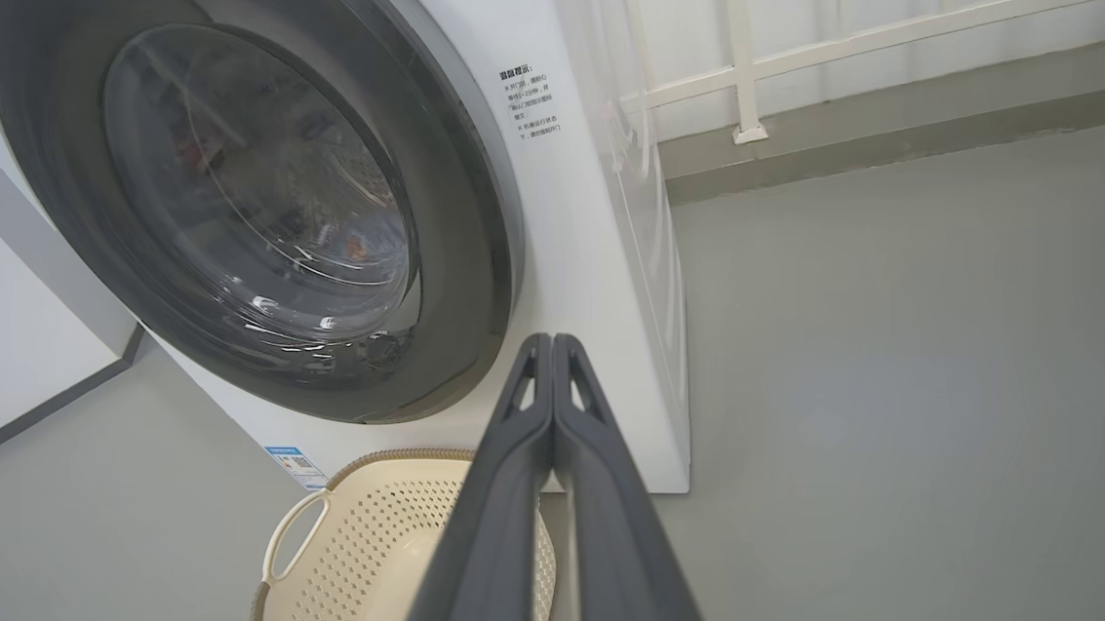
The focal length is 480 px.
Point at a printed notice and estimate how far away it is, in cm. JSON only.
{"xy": [526, 88], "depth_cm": 29.9}
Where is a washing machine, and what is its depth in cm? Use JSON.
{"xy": [401, 169], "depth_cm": 31.2}
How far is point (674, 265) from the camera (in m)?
0.68
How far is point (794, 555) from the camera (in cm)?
44.4
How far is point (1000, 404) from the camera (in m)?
0.49
